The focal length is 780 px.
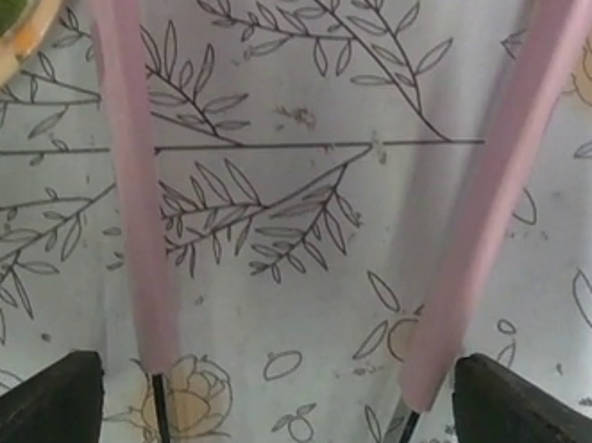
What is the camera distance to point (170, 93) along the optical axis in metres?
0.145

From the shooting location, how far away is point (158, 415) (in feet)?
0.496

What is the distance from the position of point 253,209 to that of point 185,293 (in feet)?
0.069

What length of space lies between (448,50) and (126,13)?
5.9 cm

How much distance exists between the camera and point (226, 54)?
14.5 centimetres

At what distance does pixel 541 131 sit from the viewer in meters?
0.146

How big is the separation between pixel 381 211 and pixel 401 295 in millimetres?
17

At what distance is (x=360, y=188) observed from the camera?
5.81 inches

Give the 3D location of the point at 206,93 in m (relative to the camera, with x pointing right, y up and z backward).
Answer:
(-0.017, 0.024, -0.146)

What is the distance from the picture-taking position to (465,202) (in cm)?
14.8

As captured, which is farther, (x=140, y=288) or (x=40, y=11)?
(x=140, y=288)

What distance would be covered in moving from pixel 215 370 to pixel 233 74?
57 millimetres

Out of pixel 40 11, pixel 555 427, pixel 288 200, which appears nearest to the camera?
pixel 555 427

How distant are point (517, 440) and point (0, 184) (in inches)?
4.07

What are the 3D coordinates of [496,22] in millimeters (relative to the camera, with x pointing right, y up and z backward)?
(36, 36, -144)

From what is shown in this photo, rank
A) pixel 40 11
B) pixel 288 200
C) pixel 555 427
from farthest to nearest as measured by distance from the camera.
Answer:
pixel 288 200 → pixel 40 11 → pixel 555 427

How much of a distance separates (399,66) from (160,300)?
0.063m

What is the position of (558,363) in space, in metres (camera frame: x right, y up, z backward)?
(0.052, -0.028, -0.151)

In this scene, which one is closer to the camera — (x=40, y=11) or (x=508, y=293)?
(x=40, y=11)

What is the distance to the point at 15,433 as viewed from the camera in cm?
9.9

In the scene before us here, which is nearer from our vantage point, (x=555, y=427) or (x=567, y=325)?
(x=555, y=427)

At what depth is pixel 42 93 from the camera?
0.477 feet

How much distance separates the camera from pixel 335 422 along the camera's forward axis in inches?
6.01
